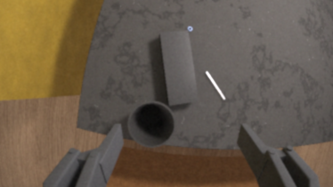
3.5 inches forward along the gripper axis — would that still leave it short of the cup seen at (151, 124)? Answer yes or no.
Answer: Yes
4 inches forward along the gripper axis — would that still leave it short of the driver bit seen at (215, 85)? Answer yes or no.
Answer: Yes
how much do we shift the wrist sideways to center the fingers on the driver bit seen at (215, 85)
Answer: 92 millimetres to the right
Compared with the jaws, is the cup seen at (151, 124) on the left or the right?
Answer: Left
